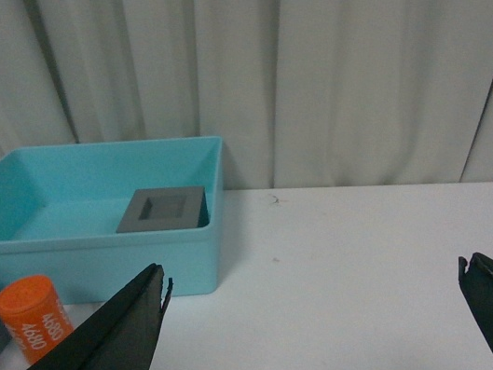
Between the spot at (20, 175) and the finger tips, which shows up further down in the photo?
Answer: The finger tips.
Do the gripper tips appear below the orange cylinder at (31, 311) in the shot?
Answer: No.
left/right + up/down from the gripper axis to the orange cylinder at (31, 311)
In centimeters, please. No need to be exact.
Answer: Left: 21 cm / down: 19 cm.
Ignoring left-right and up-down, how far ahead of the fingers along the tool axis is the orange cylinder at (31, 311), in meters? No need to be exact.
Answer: 0.14 m.
